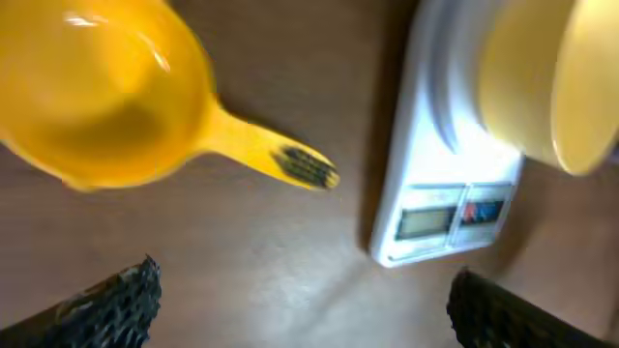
[request] If I'm looking through this camera, how far away is the yellow scoop @ (106, 92)?
[reply] Roughly 12.3 cm.
[request] Could you estimate how far the point at (465, 72) is from the camera?
[reply] Roughly 18.1 cm from the viewpoint.
[request] Depth reading at the point at (207, 196)?
[reply] It's roughly 15.3 cm from the lens.
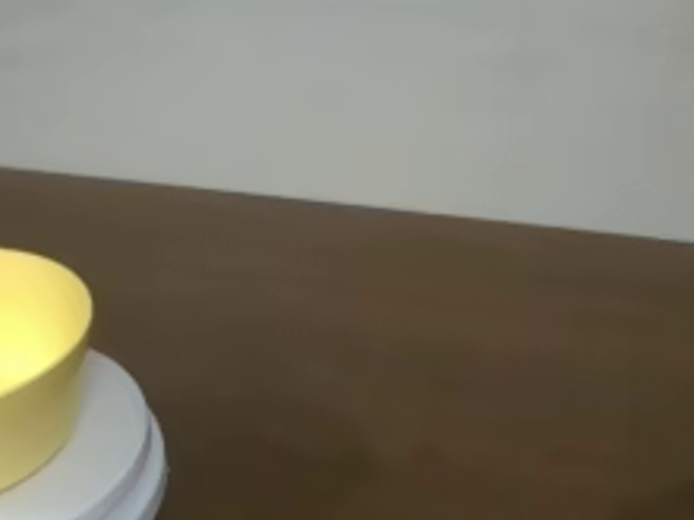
[request] If I'm looking through this camera, how far away is the point at (288, 190)?
[reply] Roughly 67.0 cm.
[request] Could you estimate how far the point at (137, 133) is from the camera?
[reply] Roughly 68.0 cm from the viewpoint.
[request] Depth reading at the point at (298, 329)?
[reply] It's roughly 51.7 cm from the lens.
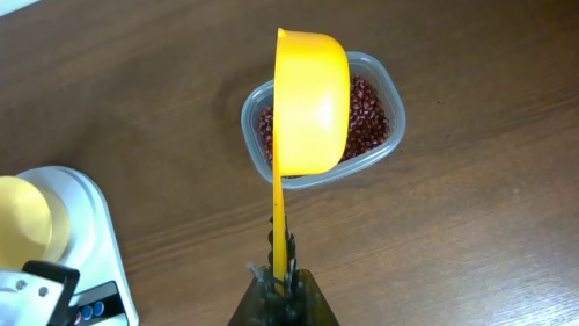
[request] If I'm looking through this camera, how far away is the point at (129, 260)?
[reply] Roughly 45.5 cm.
[request] Could you estimate how far the point at (564, 254) is from the camera?
[reply] Roughly 40.0 cm from the viewpoint.
[request] Depth reading at the scale @ (96, 232)?
[reply] It's roughly 43.7 cm from the lens.
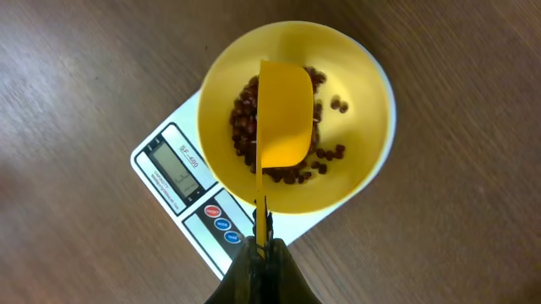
[request] If I'm looking through this camera, how far away is the point at (189, 28)?
[reply] Roughly 26.1 cm.
[request] Could you estimate how far the white scale @ (161, 151) is from the camera?
[reply] Roughly 24.7 cm from the viewpoint.
[request] Depth reading at the point at (257, 84)?
[reply] It's roughly 19.9 cm from the lens.
